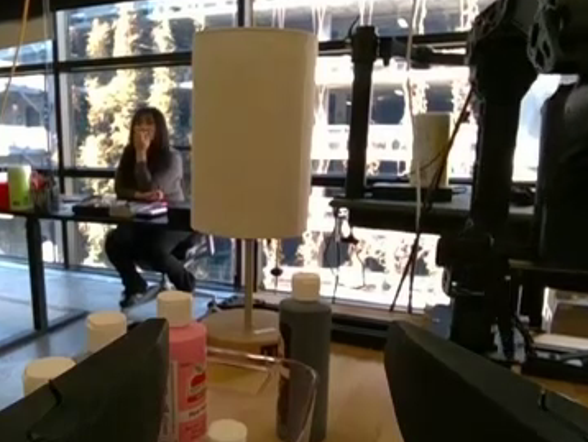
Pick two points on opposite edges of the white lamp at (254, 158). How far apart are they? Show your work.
Actual span ≈ 38.4 cm
Endpoints: (254, 28), (254, 345)
Span in pixels = 345 - 28 = 317 px
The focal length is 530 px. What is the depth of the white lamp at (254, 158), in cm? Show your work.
Distance = focal length · actual span / span in pixels = 530 · 38.4 / 317 = 64.2 cm
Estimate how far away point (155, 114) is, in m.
3.270
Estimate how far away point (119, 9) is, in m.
3.650
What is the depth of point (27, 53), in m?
3.980
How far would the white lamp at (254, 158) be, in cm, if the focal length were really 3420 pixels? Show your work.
Distance = focal length · actual span / span in pixels = 3420 · 38.4 / 317 = 414.3 cm
